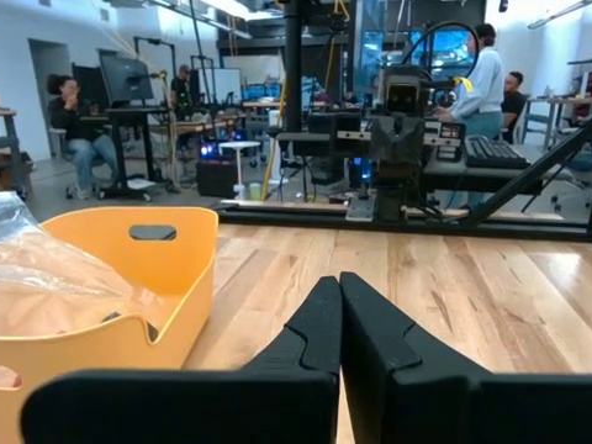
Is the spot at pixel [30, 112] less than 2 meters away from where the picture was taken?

no

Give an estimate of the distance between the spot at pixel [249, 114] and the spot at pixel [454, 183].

~4.20 meters

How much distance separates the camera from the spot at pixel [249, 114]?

~4.97 meters

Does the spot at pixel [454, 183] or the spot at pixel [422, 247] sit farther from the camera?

the spot at pixel [454, 183]

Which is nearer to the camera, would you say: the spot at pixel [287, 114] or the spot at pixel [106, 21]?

the spot at pixel [287, 114]

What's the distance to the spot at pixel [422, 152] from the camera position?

~0.58 meters

